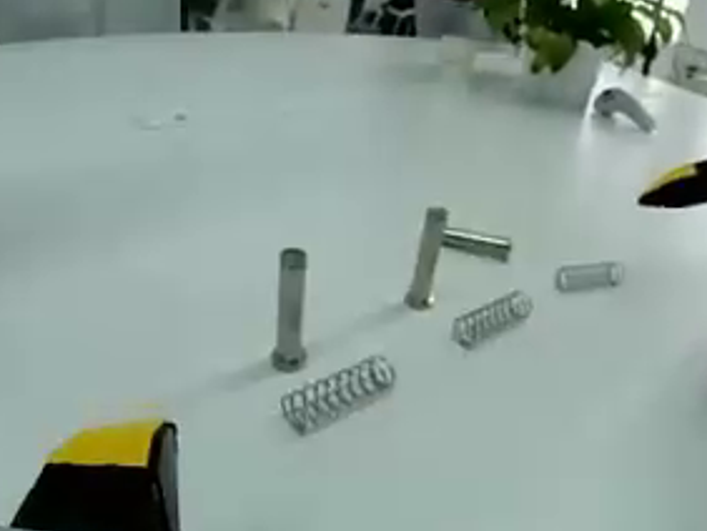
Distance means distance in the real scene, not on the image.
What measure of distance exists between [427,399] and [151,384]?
126 millimetres

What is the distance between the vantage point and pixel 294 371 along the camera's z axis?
247mm

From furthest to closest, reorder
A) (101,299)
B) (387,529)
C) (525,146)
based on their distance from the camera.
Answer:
(525,146) → (101,299) → (387,529)

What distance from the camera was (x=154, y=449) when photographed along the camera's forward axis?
0.301ft

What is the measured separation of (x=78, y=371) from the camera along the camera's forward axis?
22.3 cm

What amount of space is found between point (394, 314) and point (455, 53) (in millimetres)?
1002

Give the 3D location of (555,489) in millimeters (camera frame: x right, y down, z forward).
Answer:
(77, 95, 194)

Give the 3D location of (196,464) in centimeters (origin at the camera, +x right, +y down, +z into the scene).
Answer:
(-6.4, 7.8, 19.3)

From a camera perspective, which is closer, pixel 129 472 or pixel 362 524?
pixel 129 472

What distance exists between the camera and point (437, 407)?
0.770ft

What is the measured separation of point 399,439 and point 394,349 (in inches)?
2.38

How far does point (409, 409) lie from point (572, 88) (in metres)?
0.798

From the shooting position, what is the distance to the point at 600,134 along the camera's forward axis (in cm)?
74.3

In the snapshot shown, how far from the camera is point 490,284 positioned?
0.330m

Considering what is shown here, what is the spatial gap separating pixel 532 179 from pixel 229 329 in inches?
14.44

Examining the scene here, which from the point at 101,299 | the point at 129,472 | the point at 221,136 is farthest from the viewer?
the point at 221,136

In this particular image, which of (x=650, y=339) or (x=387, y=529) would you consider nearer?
(x=387, y=529)

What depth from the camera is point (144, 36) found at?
999 millimetres

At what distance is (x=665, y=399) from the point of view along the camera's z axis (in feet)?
0.785

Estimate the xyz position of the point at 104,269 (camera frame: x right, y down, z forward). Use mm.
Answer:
(-150, 7, 295)

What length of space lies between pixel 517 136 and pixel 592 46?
0.308 m

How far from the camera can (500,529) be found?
17.8 centimetres

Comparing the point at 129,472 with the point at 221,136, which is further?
the point at 221,136
